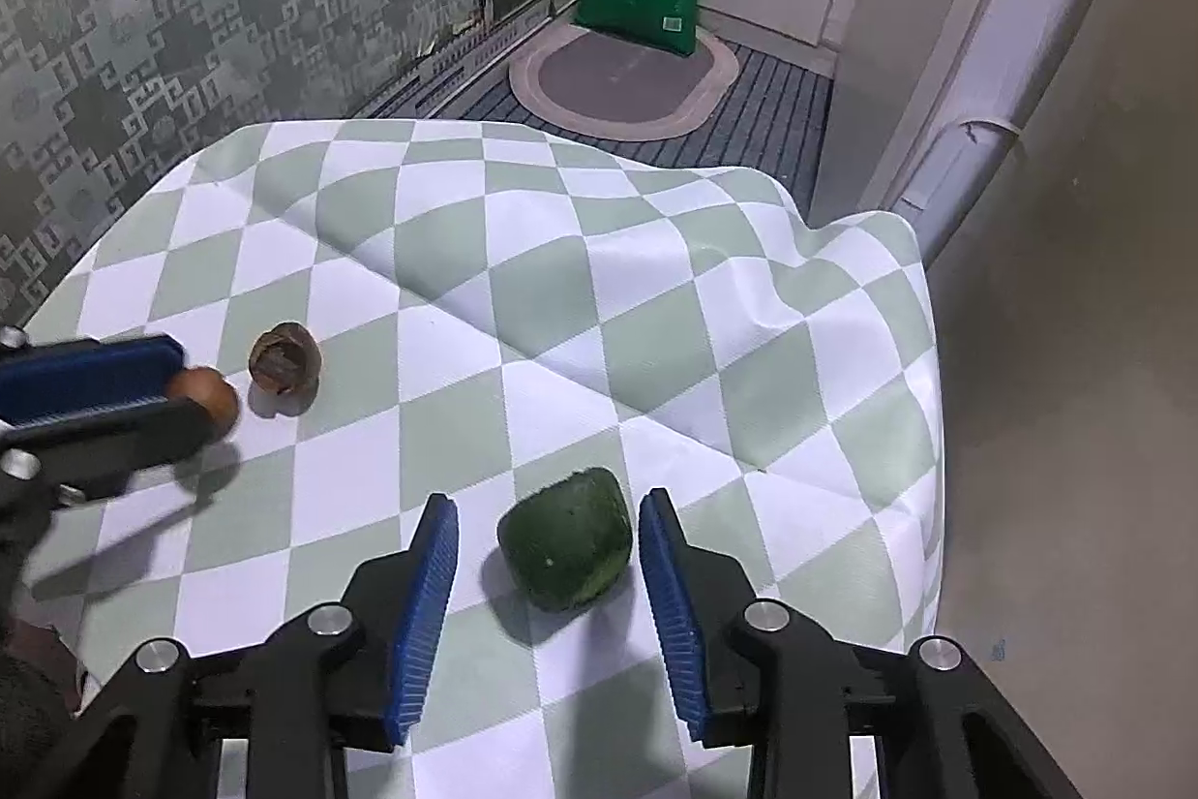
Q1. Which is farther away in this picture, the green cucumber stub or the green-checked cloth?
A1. green-checked cloth

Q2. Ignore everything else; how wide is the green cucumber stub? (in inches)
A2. 1.1

